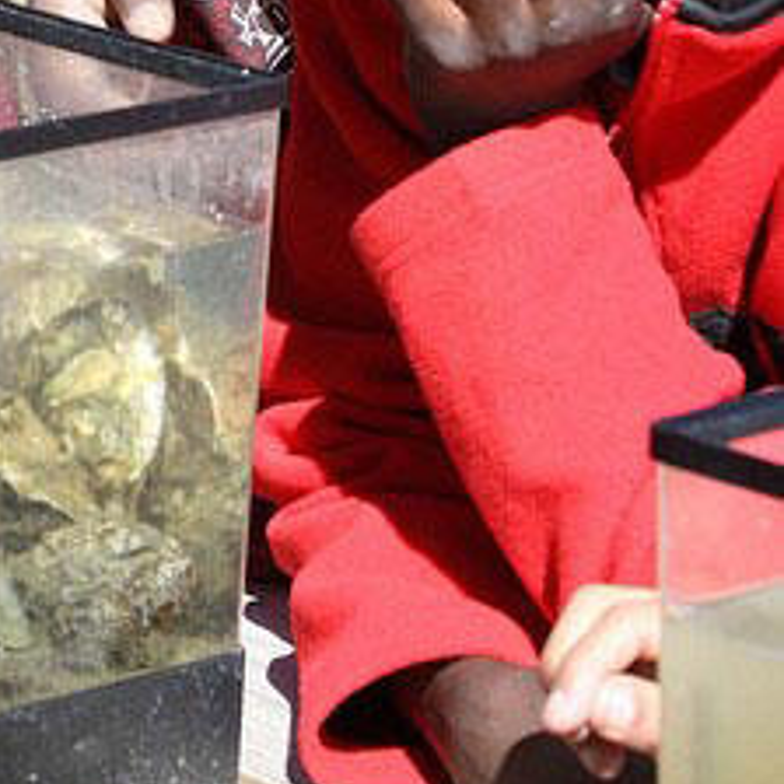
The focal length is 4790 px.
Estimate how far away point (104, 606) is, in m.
1.463
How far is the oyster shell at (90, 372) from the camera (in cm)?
144.1
